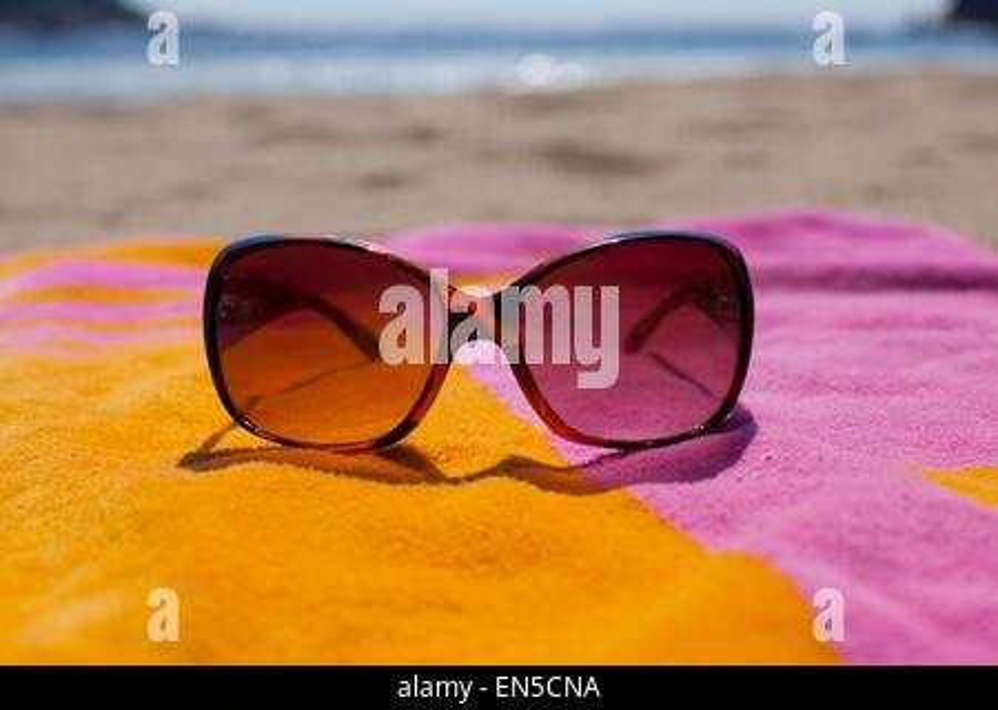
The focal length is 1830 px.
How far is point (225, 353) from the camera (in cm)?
50.2
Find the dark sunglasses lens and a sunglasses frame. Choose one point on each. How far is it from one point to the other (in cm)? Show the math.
Dark sunglasses lens: at (642, 340), depth ≈ 52.0 cm
Sunglasses frame: at (517, 364), depth ≈ 50.0 cm
Gap in the image plane ≈ 3.6 cm
Depth gap = 52.0 − 50.0 = 2.0 cm
Distance = √(gap in the image plane² + depth gap²) = √(3.6² + 2.0²) = 4.1 cm
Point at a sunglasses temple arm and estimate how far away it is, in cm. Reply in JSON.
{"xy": [327, 311], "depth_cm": 50.3}
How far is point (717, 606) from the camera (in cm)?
40.3
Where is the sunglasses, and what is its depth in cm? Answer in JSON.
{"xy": [551, 313], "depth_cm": 50.2}
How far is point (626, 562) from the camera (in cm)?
42.8
